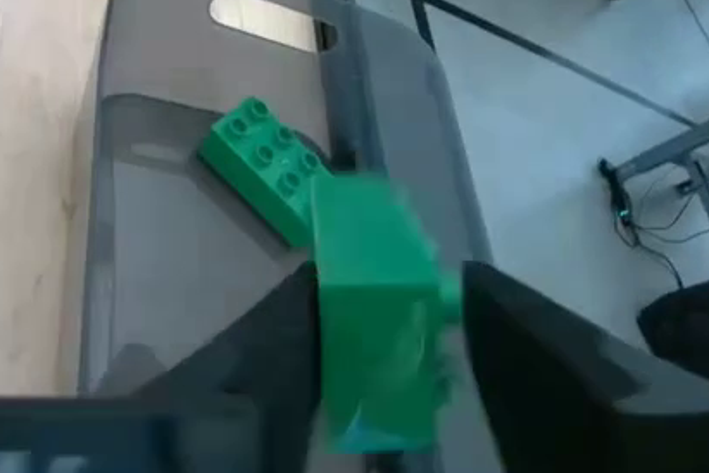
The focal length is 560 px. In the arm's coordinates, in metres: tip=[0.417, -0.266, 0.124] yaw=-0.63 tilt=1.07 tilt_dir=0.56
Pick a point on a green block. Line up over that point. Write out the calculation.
Green block: at (376, 325)
Where the gripper would land: (388, 283)
Gap right in the picture ≈ -0.011 m
Gap up in the picture ≈ -0.013 m
Picture right, in the arm's axes = (cos(yaw), sin(yaw)) = (cos(-0.63), sin(-0.63)) = (0.808, -0.589)
Picture up, in the arm's axes = (-sin(yaw), cos(yaw)) = (0.589, 0.808)
Move = gap right × picture right + gap up × picture up = -0.011 × (0.808, -0.589) + (-0.013) × (0.589, 0.808) = (-0.017, -0.004) m
New position = tip + move = (0.417, -0.266) + (-0.017, -0.004) = (0.400, -0.270) m
Distance to move = √((-0.017)² + (-0.004)²) = 0.017 m
Lined up before moving (within 0.02 m)? 0.017 < 0.02, so yes
